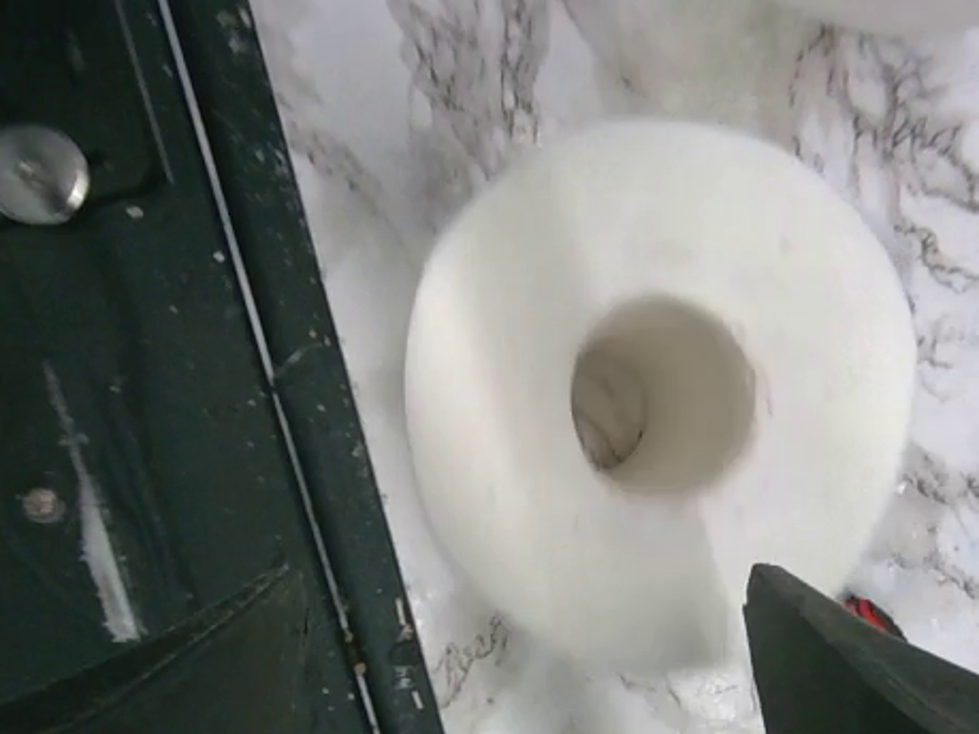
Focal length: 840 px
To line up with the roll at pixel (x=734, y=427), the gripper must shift right.
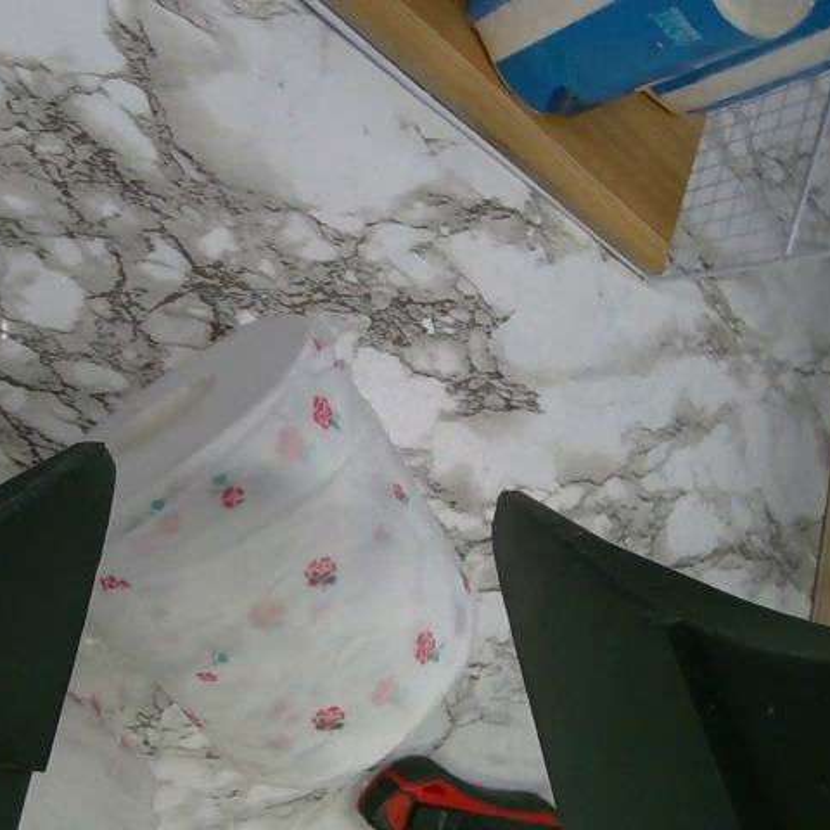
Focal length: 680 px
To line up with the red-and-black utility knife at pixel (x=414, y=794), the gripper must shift right.
